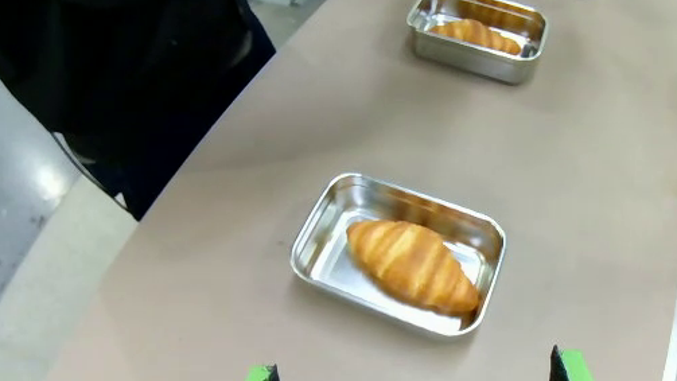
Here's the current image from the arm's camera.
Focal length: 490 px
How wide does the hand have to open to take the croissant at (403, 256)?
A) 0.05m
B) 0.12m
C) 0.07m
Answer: C
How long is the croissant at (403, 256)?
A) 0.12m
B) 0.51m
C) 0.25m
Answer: A
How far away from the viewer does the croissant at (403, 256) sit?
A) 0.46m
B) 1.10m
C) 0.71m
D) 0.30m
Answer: A
